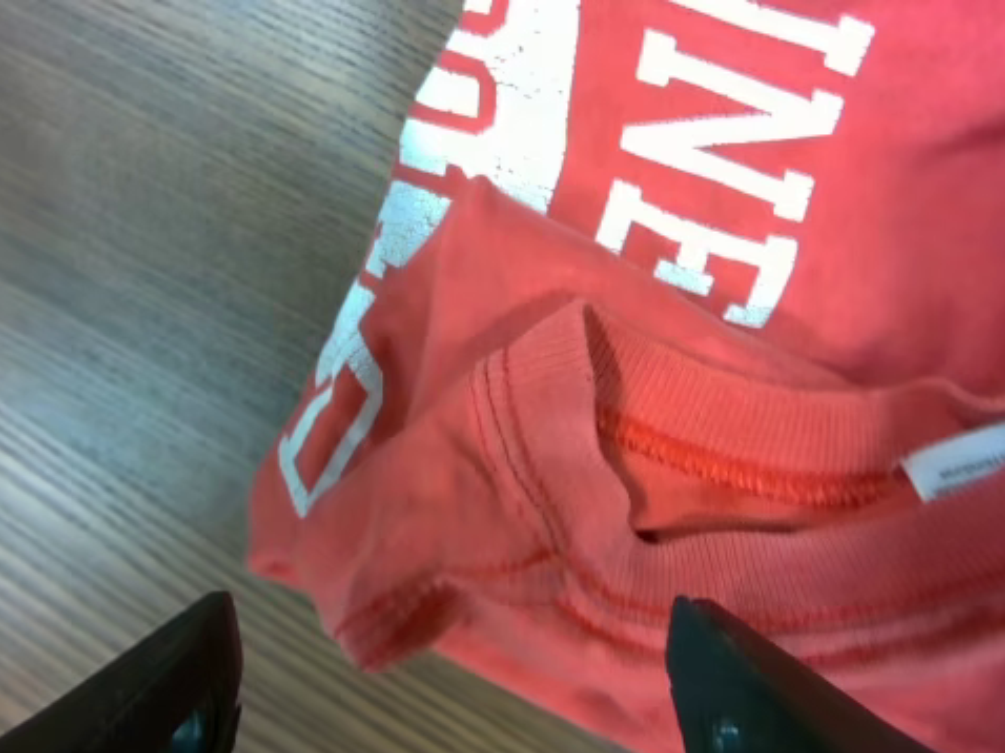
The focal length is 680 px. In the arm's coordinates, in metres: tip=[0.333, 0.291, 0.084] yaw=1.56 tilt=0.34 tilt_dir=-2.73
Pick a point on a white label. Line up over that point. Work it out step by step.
White label: at (964, 459)
Spot straight below the gripper: (489, 556)
Offset right in the picture ≈ 0.085 m
Offset up in the picture ≈ 0.016 m
Picture right, in the arm's axes = (cos(yaw), sin(yaw)) = (cos(1.56), sin(1.56)) = (0.011, 1.000)
Picture up, in the arm's axes = (-sin(yaw), cos(yaw)) = (-1.000, 0.011)
Move = offset right × picture right + offset up × picture up = 0.085 × (0.011, 1.000) + 0.016 × (-1.000, 0.011) = (-0.015, 0.085) m
Goal = tip + move = (0.333, 0.291) + (-0.015, 0.085) = (0.318, 0.376) m
Length of the move = √((-0.015)² + 0.085²) = 0.086 m
Lined up already (within 0.02 m)? 0.086 ≥ 0.02, so no
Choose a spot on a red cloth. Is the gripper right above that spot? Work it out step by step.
Red cloth: at (589, 440)
Spot straight below the gripper: (489, 556)
Offset right in the picture ≈ 0.017 m
Offset up in the picture ≈ 0.019 m
Picture right, in the arm's axes = (cos(yaw), sin(yaw)) = (cos(1.56), sin(1.56)) = (0.011, 1.000)
Picture up, in the arm's axes = (-sin(yaw), cos(yaw)) = (-1.000, 0.011)
Move = offset right × picture right + offset up × picture up = 0.017 × (0.011, 1.000) + 0.019 × (-1.000, 0.011) = (-0.019, 0.017) m
Goal = tip + move = (0.333, 0.291) + (-0.019, 0.017) = (0.314, 0.308) m
Length of the move = √((-0.019)² + 0.017²) = 0.025 m
Lined up (within 0.02 m)? 0.025 ≥ 0.02, so no
